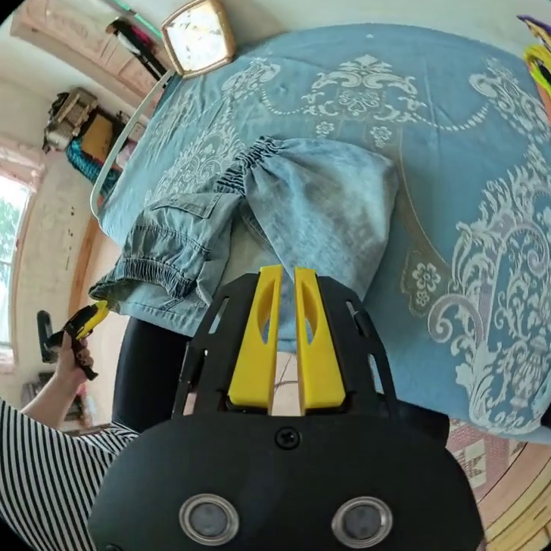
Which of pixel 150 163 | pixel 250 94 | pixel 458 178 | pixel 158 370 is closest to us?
pixel 458 178

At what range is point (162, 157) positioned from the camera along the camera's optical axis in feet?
1.717

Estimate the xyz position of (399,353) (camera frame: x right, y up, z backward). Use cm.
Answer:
(13.4, -8.5, -19.9)

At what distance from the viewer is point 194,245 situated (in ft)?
1.009

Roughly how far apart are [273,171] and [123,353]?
1.313ft

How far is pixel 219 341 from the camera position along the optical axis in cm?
7.6

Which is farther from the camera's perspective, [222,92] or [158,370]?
[222,92]

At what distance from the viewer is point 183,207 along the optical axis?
315mm

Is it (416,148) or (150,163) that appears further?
(150,163)

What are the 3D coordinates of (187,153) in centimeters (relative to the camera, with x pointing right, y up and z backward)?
(-22.5, 30.4, -46.2)

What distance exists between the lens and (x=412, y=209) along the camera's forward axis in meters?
0.221

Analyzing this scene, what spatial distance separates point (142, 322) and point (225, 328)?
343 millimetres

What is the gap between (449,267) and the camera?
0.627 ft

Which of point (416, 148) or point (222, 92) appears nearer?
point (416, 148)

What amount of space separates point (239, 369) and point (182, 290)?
284 millimetres

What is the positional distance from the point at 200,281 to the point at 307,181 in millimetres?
204

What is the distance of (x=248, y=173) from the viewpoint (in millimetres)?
309

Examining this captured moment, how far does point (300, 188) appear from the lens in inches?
10.57

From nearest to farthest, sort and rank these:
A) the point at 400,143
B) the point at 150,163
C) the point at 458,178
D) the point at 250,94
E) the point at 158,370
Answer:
the point at 458,178
the point at 400,143
the point at 158,370
the point at 250,94
the point at 150,163

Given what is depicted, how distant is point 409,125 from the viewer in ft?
0.770

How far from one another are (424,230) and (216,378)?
0.259 meters

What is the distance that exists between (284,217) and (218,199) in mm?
114

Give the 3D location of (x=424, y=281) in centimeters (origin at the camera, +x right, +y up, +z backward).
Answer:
(16.6, -0.6, -20.1)
